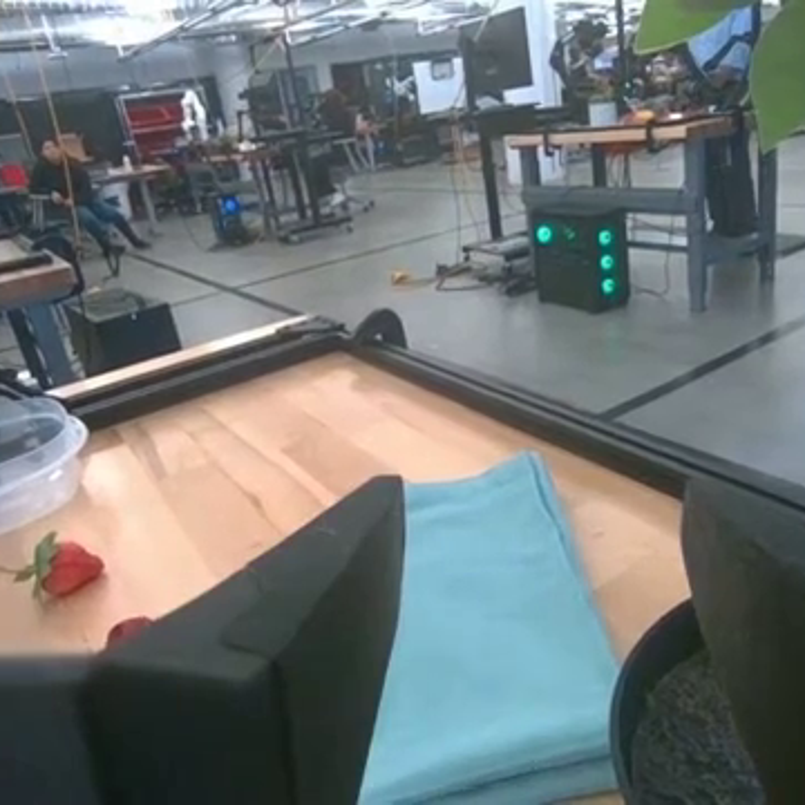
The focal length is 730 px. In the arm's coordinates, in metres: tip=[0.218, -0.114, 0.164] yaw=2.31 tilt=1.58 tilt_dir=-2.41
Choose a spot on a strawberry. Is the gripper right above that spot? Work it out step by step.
Strawberry: pixel (65, 569)
Where the gripper would land: below the image
Offset right in the image ≈ -0.292 m
Offset up in the image ≈ 0.287 m
Image right, in the arm's axes = (cos(yaw), sin(yaw)) = (cos(2.31), sin(2.31)) = (-0.674, 0.739)
Image up, in the arm's axes = (-sin(yaw), cos(yaw)) = (-0.739, -0.674)
Move = offset right × image right + offset up × image up = -0.292 × (-0.674, 0.739) + 0.287 × (-0.739, -0.674) = (-0.015, -0.409) m
Target = tip + move = (0.218, -0.114) + (-0.015, -0.409) = (0.203, -0.523) m
Length of the move = √((-0.015)² + (-0.409)²) = 0.409 m
Lined up (within 0.02 m)? 0.409 ≥ 0.02, so no
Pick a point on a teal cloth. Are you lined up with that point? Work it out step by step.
Teal cloth: pixel (493, 718)
Where the gripper would land: below the image
Offset right in the image ≈ -0.030 m
Offset up in the image ≈ 0.139 m
Image right, in the arm's axes = (cos(yaw), sin(yaw)) = (cos(2.31), sin(2.31)) = (-0.674, 0.739)
Image up, in the arm's axes = (-sin(yaw), cos(yaw)) = (-0.739, -0.674)
Move = offset right × image right + offset up × image up = -0.030 × (-0.674, 0.739) + 0.139 × (-0.739, -0.674) = (-0.083, -0.116) m
Target = tip + move = (0.218, -0.114) + (-0.083, -0.116) = (0.135, -0.230) m
Length of the move = √((-0.083)² + (-0.116)²) = 0.143 m
Lined up (within 0.02 m)? 0.143 ≥ 0.02, so no
